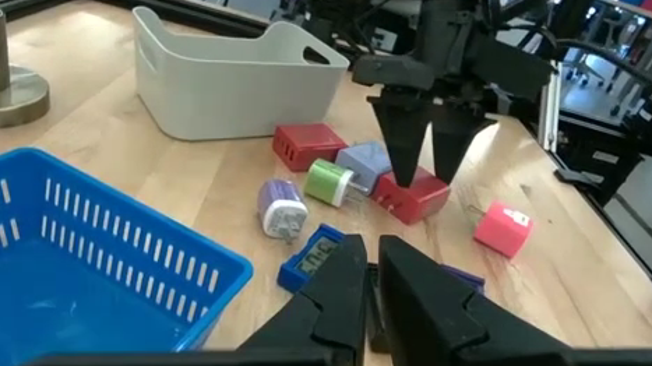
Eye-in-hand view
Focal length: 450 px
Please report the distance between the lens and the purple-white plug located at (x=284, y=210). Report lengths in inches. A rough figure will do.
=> Approximately 14 in.
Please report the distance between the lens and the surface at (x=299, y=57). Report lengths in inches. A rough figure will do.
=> Approximately 23 in.
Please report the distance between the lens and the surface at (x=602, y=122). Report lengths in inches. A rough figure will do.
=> Approximately 34 in.
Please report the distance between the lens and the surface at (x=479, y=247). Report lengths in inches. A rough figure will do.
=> Approximately 17 in.
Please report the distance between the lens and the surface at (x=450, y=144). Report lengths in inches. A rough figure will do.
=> Approximately 17 in.
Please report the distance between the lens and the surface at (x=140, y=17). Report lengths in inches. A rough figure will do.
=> Approximately 19 in.
